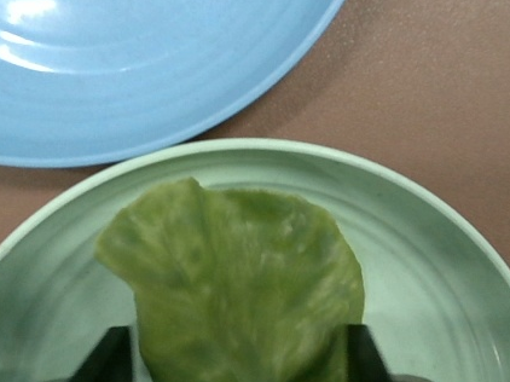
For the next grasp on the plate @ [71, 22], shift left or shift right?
Left
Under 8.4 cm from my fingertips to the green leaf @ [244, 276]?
Yes
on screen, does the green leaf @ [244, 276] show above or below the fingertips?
Above
